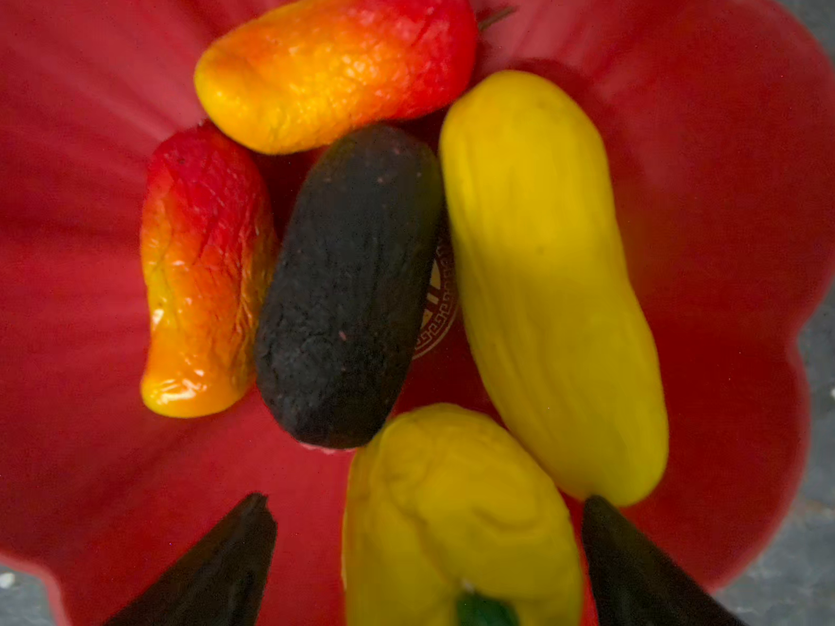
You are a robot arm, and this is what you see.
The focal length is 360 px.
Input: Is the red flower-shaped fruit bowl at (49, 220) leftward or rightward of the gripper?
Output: Left.
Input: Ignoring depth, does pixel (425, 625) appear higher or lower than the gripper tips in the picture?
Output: Pixel (425, 625) is lower in the picture.
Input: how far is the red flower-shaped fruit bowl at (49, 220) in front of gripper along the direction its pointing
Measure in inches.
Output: It's 1.7 in.
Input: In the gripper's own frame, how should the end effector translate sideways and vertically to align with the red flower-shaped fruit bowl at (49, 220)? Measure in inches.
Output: The gripper should go 4.4 in left and 2.4 in up.
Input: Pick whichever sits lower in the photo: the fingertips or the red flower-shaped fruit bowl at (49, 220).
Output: The fingertips are lower in the photo.
